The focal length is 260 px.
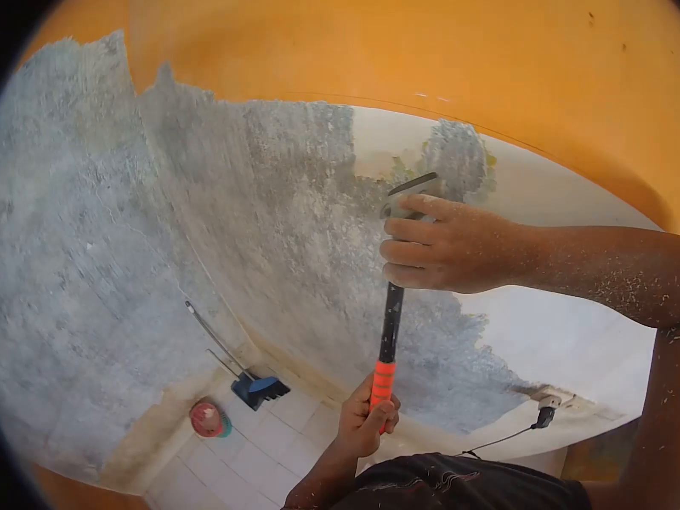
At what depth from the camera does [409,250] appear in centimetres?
21.9

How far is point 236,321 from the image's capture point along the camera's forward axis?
1614 millimetres

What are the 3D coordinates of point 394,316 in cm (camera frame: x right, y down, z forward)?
(5.9, 6.7, 27.8)

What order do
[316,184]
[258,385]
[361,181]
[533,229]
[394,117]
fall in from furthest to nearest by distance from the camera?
1. [258,385]
2. [316,184]
3. [361,181]
4. [394,117]
5. [533,229]

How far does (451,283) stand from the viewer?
0.21 m

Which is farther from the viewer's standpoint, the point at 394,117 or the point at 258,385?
the point at 258,385

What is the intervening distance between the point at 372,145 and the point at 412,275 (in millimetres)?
173

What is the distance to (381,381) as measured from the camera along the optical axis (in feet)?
0.92

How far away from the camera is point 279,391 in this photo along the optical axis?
5.727 ft

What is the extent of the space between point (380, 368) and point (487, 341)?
244 millimetres

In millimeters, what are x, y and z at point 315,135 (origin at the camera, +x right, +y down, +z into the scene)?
(-38, -167, 341)

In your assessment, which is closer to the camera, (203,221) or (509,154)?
(509,154)

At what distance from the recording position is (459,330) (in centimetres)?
41.8

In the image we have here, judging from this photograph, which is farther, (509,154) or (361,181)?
(361,181)

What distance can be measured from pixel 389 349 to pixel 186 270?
4.097 ft

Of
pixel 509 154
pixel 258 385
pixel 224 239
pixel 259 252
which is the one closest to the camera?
pixel 509 154

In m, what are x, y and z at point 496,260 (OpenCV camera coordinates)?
(0.131, 0.004, 0.192)

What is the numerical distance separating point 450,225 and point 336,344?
0.69m

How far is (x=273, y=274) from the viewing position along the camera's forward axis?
0.74 metres

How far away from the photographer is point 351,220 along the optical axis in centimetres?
41.2

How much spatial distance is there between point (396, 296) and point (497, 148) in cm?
19.2

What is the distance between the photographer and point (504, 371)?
0.41 m

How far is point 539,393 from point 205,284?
1521mm
